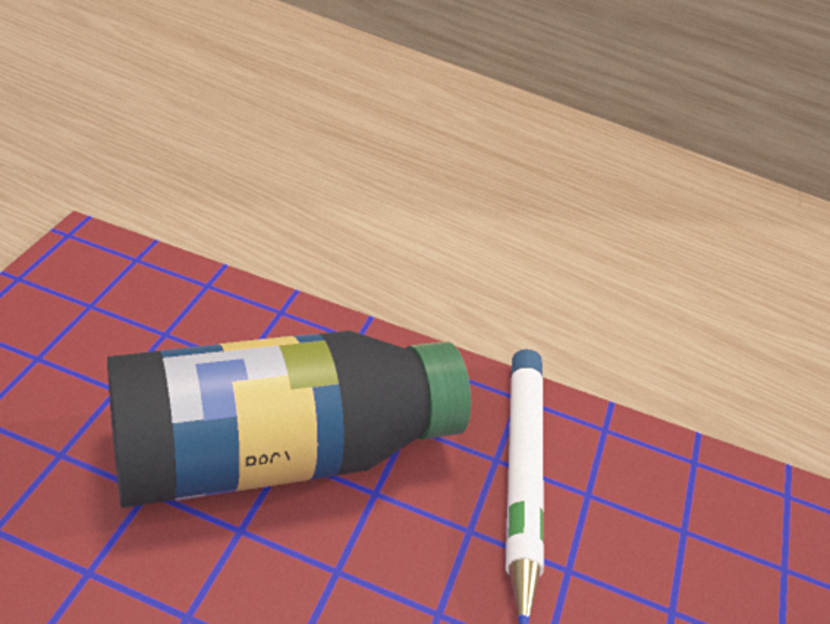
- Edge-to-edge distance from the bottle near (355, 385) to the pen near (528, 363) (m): 0.019 metres
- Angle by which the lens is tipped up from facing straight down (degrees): 50 degrees
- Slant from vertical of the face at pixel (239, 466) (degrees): 8 degrees
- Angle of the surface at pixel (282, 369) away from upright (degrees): 80 degrees
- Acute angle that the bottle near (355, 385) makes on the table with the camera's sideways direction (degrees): 19 degrees
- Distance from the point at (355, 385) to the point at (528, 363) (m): 0.086 metres
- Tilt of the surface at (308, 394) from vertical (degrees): 57 degrees
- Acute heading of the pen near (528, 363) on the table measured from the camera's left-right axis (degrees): 84 degrees
